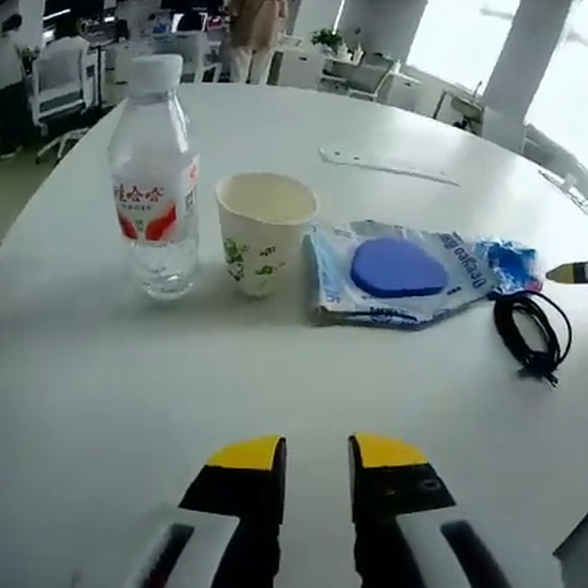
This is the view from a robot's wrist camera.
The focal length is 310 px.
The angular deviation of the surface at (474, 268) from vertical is 63°.
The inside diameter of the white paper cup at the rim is 62 mm.
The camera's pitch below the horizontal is 48°.
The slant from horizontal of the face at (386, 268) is 2°.
